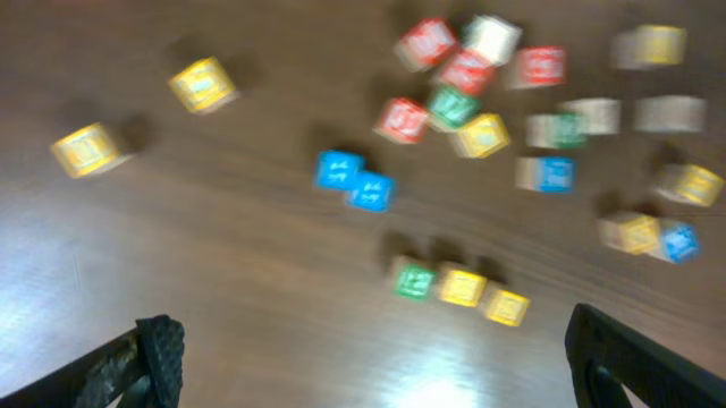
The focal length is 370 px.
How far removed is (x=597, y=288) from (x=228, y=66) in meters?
0.43

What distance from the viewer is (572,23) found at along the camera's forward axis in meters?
0.35

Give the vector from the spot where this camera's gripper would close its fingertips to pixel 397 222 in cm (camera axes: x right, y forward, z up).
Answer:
(3.4, 26.4, 1.6)

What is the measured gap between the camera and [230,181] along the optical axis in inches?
13.13

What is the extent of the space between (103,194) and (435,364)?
35.9cm

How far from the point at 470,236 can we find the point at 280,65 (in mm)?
242

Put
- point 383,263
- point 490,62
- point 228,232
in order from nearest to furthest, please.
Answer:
point 490,62
point 228,232
point 383,263

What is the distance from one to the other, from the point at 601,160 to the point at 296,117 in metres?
0.31

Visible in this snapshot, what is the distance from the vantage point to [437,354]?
38.7 cm

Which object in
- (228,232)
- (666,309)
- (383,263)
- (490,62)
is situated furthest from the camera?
(666,309)

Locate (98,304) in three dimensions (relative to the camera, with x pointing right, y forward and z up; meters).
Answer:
(-0.244, 0.335, -0.092)

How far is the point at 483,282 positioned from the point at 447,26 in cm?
25.3

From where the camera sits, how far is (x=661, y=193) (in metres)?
0.39

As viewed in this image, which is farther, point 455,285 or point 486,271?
point 486,271

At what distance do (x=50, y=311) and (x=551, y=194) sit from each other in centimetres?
49.1

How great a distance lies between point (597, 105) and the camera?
33.4 cm

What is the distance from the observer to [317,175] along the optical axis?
342 millimetres

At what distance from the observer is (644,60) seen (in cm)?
33.6

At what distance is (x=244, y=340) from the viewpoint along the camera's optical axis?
358 millimetres

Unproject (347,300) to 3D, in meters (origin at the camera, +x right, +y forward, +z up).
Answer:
(-0.016, 0.365, -0.095)

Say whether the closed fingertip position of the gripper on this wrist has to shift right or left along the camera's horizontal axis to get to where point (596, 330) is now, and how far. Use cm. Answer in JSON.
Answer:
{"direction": "right", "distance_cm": 5.3}

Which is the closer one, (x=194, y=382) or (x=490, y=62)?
(x=490, y=62)

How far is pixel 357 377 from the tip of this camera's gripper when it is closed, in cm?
31.9

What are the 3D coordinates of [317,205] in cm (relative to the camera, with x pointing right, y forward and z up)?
(-4.3, 34.7, -0.1)

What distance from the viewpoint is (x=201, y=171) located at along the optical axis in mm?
329

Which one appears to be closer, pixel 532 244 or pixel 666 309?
pixel 532 244

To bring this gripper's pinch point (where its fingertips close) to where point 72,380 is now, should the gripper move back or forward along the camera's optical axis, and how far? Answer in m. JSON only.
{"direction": "back", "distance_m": 0.032}
